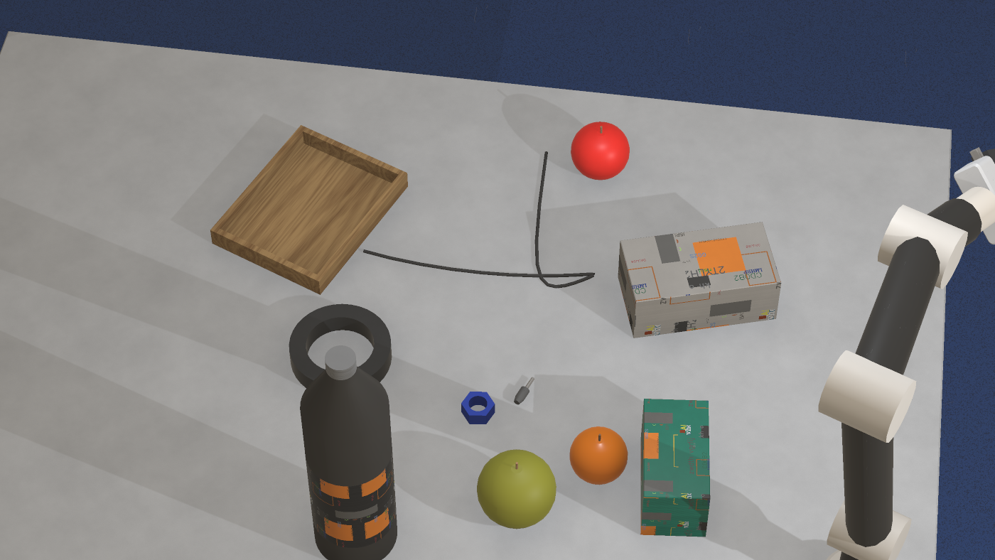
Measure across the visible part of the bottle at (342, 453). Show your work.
Actual size ≈ 8.6 cm
Opposite edges: (306, 456), (391, 450)
Size in pixels = √((391 − 306)² + (456 − 450)²) = 85 px
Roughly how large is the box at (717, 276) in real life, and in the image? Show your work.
Actual size ≈ 17.5 cm
Opposite edges: (621, 290), (776, 269)
Size in pixels = √((776 − 621)² + (290 − 269)²) = 156 px
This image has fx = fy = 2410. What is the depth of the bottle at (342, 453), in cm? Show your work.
Distance from the camera = focal length × actual size ÷ size in pixels = 2410 × 8.6 ÷ 85 = 243.8 cm
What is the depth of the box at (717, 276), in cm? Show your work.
Distance from the camera = focal length × actual size ÷ size in pixels = 2410 × 17.5 ÷ 156 = 270.4 cm
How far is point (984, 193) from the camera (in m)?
2.32
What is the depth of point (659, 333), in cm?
271.4
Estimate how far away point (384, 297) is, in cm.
275.1
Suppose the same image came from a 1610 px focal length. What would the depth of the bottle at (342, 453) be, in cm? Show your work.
Distance from the camera = focal length × actual size ÷ size in pixels = 1610 × 8.6 ÷ 85 = 162.9 cm
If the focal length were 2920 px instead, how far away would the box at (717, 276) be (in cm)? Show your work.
Distance from the camera = focal length × actual size ÷ size in pixels = 2920 × 17.5 ÷ 156 = 327.6 cm
